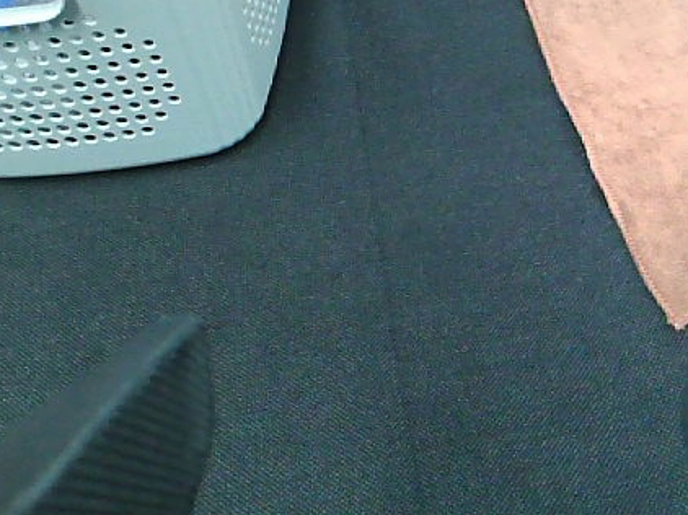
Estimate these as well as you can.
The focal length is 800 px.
Query: With respect to the gripper, is the grey perforated basket located at (108, 51) located on the left or on the right?
Result: left
Query: Would the gripper still be short of the grey perforated basket located at (108, 51) after advancing 10 cm in the direction it points? Return a boolean.
Result: true
